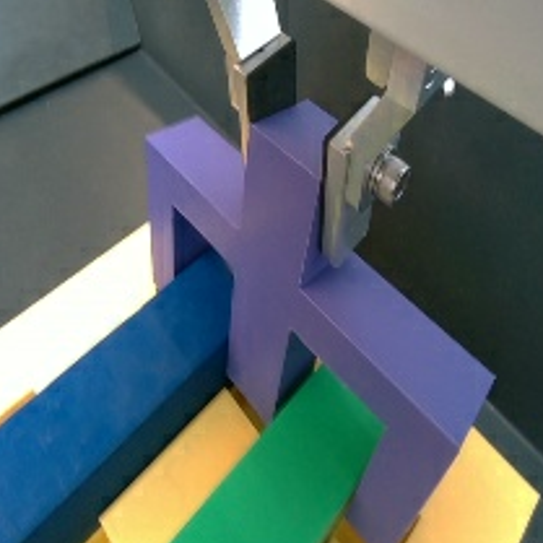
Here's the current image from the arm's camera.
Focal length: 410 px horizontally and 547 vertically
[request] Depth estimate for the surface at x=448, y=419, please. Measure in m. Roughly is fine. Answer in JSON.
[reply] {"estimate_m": 0.12}
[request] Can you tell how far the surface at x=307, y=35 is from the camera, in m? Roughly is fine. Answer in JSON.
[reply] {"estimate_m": 0.30}
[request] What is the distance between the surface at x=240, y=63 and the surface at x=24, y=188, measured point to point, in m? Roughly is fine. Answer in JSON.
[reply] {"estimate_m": 0.29}
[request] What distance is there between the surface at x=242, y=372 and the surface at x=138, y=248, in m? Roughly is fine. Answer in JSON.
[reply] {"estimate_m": 0.10}
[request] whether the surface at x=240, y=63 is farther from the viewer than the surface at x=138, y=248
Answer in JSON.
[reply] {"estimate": false}
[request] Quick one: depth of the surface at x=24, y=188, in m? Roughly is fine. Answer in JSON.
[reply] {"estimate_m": 0.34}
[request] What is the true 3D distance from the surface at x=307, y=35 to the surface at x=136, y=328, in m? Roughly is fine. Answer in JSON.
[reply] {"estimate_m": 0.20}
